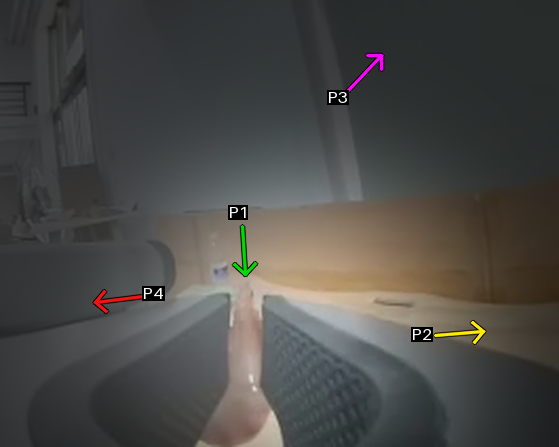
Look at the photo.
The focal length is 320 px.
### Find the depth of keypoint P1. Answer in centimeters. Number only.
138.3

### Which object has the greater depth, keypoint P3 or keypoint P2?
keypoint P3

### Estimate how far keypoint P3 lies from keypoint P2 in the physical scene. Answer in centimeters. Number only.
91.5

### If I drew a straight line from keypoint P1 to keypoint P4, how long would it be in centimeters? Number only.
128.8

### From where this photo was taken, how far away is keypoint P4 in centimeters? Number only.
11.2

